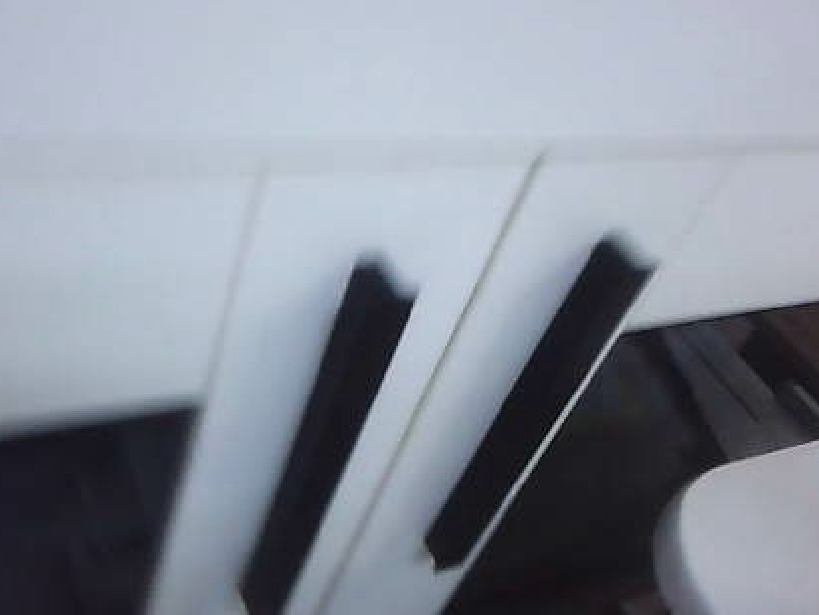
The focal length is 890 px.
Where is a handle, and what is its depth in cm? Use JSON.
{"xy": [372, 313], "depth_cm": 19.5}
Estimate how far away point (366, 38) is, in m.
0.161
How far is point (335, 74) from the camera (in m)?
0.163
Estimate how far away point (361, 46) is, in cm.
16.1
